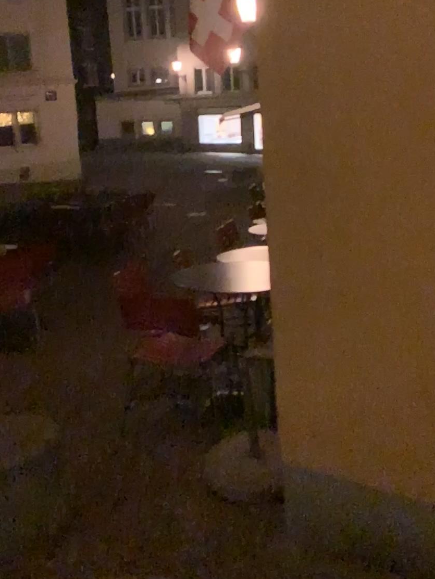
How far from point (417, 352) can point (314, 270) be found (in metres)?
0.41

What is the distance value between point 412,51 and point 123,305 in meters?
2.15

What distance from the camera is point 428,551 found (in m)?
2.65

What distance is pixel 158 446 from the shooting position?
4.28 meters

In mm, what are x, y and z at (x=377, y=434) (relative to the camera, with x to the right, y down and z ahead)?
(510, 459, 2667)

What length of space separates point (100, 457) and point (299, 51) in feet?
7.95

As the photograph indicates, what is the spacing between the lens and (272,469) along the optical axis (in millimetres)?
3450

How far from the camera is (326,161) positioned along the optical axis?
99.4 inches

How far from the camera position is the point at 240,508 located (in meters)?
3.43

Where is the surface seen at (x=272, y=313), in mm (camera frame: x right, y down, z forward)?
(187, 81, 2842)

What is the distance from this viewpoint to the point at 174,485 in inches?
148

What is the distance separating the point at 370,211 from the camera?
248cm

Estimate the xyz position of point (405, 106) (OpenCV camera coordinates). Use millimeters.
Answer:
(538, -524, 2324)

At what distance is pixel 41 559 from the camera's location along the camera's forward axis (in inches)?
124

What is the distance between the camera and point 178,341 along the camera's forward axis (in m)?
4.03
